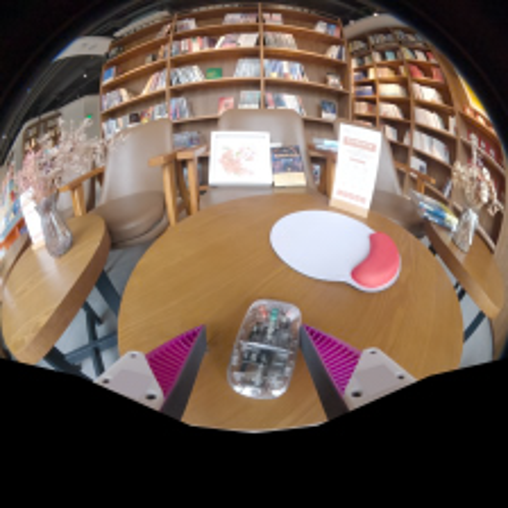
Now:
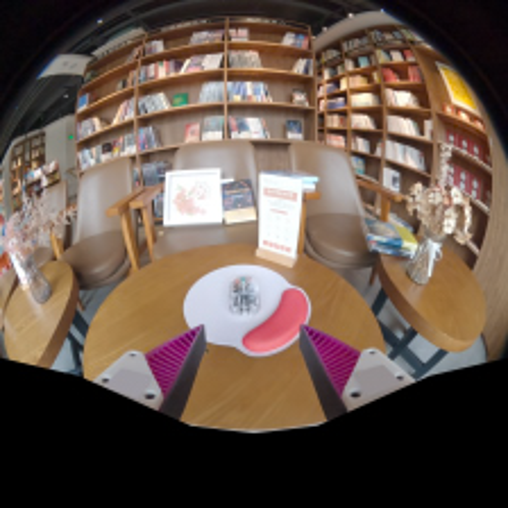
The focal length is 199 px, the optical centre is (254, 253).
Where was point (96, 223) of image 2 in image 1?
[126, 184]
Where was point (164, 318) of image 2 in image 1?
[249, 254]
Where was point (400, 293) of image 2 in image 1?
[452, 253]
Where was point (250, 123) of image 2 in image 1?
[286, 100]
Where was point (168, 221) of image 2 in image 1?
[214, 179]
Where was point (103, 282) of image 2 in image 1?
[136, 239]
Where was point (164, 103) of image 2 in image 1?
[198, 75]
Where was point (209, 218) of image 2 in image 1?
[258, 179]
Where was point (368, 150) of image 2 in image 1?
[396, 139]
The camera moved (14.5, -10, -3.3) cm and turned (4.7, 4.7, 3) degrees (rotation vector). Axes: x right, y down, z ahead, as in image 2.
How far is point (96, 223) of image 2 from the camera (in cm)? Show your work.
Match in image 1: (126, 184)
Lens distortion: too large to triangulate
Depth by eye ≈ 91.0 cm
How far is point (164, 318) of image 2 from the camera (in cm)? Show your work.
Match in image 1: (249, 254)
Lens distortion: too large to triangulate
Depth by eye ≈ 35.1 cm
